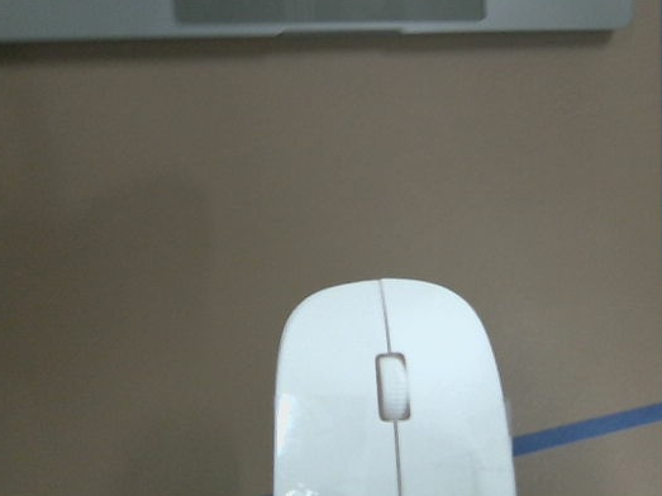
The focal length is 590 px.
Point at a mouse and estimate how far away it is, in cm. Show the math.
Position in the image: (391, 419)
Edges: (275, 399), (503, 399)
Size in the image = 503 - 275 = 228 px
Real size ≈ 4.6 cm
Depth = focal length × real size / size in the image = 590 × 4.6 / 228 = 11.9 cm
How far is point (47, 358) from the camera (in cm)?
23.1
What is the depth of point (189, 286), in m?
0.245
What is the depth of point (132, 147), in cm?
23.5
